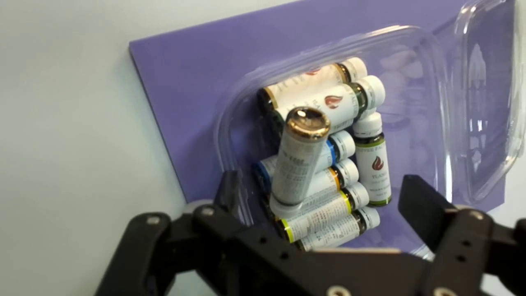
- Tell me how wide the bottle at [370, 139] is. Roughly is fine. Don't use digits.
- twenty-four millimetres
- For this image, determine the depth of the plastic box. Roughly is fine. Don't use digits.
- two hundred seventy-two millimetres
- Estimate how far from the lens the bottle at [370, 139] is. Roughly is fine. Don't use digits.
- two hundred thirty-four millimetres
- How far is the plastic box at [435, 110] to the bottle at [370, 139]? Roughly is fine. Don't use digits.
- eighty-six millimetres
